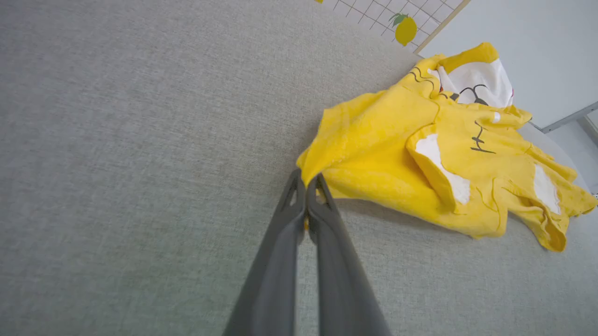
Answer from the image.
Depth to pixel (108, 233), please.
Pixel (108, 233) sits about 0.112 metres away.

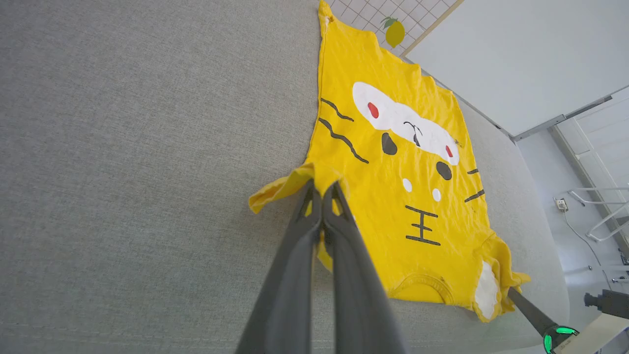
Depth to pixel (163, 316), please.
Pixel (163, 316) sits about 0.163 metres away.

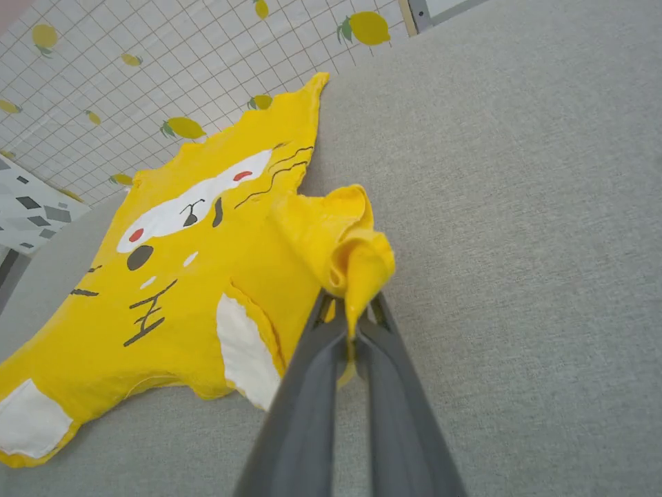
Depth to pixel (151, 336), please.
Pixel (151, 336) sits about 0.259 metres away.

